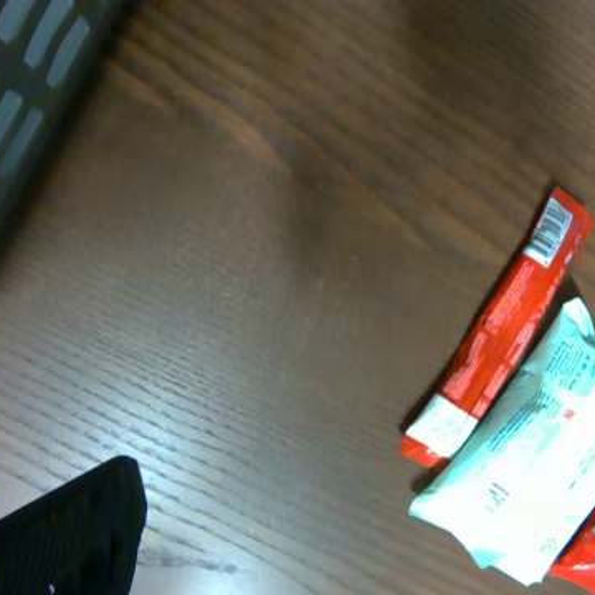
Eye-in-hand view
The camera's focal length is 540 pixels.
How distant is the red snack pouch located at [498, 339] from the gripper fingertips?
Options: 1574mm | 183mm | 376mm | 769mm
183mm
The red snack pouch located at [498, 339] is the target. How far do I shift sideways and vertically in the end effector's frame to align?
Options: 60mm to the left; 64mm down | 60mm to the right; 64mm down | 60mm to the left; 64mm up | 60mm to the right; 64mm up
60mm to the right; 64mm down
